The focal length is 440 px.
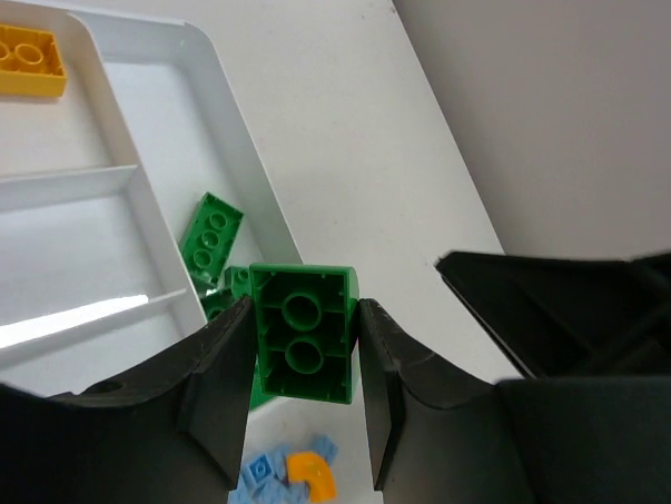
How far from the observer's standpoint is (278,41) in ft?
1.421

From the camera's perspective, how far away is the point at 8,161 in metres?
0.241

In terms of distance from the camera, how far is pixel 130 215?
275 millimetres

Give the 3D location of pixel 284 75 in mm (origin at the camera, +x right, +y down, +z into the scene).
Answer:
(-49, -171, 422)

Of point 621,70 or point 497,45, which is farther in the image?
point 497,45

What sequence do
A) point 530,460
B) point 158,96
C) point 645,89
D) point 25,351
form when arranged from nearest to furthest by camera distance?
1. point 530,460
2. point 25,351
3. point 158,96
4. point 645,89

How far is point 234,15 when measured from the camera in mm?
406

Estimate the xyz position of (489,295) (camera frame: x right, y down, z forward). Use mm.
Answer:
(74, 21, 209)

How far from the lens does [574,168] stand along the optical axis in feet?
1.786

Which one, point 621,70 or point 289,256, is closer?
point 289,256

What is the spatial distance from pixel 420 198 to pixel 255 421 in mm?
313

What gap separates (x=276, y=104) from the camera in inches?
15.80

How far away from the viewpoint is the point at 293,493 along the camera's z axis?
27.5cm

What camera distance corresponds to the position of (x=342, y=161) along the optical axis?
43.3 centimetres

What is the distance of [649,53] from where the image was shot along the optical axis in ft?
1.553

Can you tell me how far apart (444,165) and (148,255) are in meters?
0.404

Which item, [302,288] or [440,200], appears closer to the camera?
[302,288]

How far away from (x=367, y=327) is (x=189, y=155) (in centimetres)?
25.2

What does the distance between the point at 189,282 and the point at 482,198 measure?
50.2 centimetres

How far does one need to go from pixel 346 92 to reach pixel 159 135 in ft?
0.773

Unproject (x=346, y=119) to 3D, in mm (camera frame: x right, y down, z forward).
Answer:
(12, -139, 461)

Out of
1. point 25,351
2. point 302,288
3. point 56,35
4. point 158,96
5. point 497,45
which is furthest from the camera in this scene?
point 497,45

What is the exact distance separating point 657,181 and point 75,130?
1.863ft
